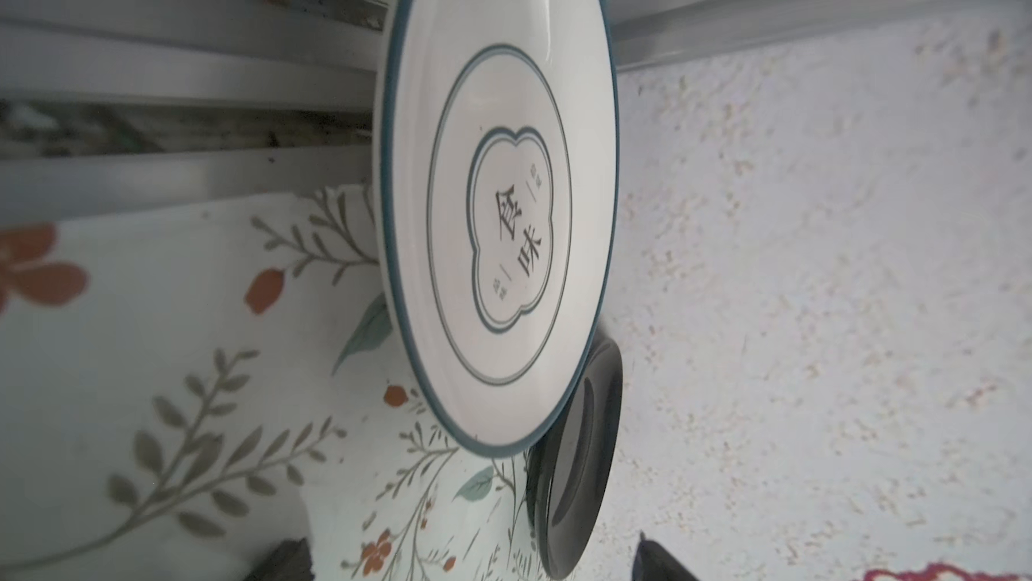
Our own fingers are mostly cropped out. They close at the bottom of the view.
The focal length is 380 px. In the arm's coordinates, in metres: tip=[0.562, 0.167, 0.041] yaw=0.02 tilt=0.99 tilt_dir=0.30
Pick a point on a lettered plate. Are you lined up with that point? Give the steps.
Lettered plate: pixel (496, 92)
Going straight down, the gripper lands at: (360, 507)
Gap right in the picture ≈ 0.057 m
Gap up in the picture ≈ 0.118 m
Picture right, in the arm's axes = (cos(yaw), sin(yaw)) = (cos(0.02), sin(0.02)) = (1.000, 0.020)
Picture up, in the arm's axes = (-sin(yaw), cos(yaw)) = (-0.020, 1.000)
Move = gap right × picture right + gap up × picture up = 0.057 × (1.000, 0.020) + 0.118 × (-0.020, 1.000) = (0.055, 0.119) m
New position = tip + move = (0.562, 0.167) + (0.055, 0.119) = (0.617, 0.286) m
Length of the move = √(0.055² + 0.119²) = 0.131 m
Lined up (within 0.02 m)? 0.131 ≥ 0.02, so no
